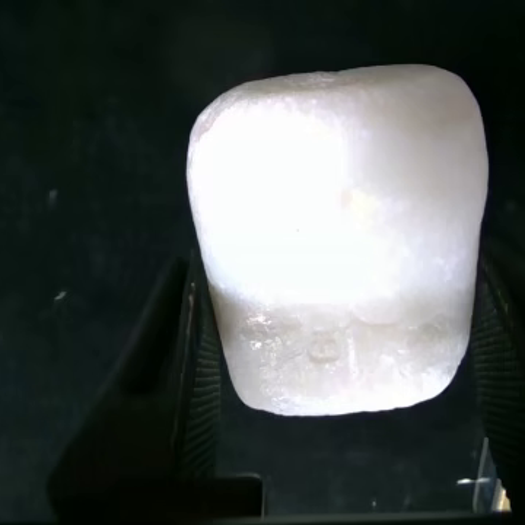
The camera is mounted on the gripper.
So how far away from us is the block in this picture? In millimeters, please. Number only.

99

Before I do anything, I need to know how wide the block is. In millimeters, please. Number only.

62

